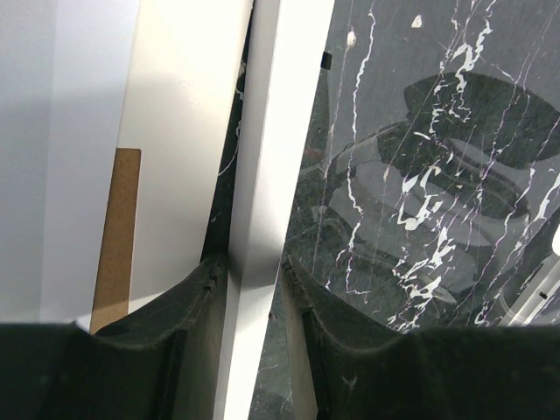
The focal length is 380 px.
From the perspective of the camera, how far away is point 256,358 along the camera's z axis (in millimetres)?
173

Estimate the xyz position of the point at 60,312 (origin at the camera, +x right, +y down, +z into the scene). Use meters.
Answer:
(-0.074, 0.035, 0.122)

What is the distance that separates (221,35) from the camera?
0.096m

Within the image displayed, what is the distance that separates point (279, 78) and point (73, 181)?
2.47 inches

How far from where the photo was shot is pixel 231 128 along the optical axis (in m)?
0.114

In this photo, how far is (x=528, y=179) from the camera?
237mm

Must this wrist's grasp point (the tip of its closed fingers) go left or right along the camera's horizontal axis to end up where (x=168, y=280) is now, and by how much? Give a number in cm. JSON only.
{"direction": "left", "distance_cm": 3.0}

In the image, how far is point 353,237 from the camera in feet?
0.602

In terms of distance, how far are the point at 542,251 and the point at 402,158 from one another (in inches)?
9.55

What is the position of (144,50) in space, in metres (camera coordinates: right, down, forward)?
(-0.032, -0.038, 0.088)

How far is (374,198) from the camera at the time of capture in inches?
6.81

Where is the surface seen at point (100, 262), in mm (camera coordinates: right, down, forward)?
(-58, 17, 117)

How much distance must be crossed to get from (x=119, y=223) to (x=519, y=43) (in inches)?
6.71

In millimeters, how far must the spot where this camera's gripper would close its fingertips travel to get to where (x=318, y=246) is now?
38

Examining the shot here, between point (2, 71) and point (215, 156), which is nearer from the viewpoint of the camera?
point (2, 71)

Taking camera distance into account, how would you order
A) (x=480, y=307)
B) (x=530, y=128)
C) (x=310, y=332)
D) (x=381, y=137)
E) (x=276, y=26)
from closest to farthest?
(x=310, y=332) < (x=276, y=26) < (x=381, y=137) < (x=530, y=128) < (x=480, y=307)

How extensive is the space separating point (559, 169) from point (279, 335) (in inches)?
8.13

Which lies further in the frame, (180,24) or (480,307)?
(480,307)

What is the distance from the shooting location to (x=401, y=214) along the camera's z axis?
19.2cm

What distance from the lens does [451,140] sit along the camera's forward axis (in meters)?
0.176

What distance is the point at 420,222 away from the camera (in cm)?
20.6

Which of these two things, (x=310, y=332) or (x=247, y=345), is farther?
(x=247, y=345)

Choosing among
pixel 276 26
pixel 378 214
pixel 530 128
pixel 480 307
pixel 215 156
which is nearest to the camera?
pixel 276 26

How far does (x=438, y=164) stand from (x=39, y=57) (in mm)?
165

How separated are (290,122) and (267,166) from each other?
0.050 feet

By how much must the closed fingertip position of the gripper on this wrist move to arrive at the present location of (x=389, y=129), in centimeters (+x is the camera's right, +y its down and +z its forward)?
(5.4, -5.1, 0.3)

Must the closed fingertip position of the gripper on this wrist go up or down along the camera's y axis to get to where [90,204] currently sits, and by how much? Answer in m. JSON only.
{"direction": "up", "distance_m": 0.021}
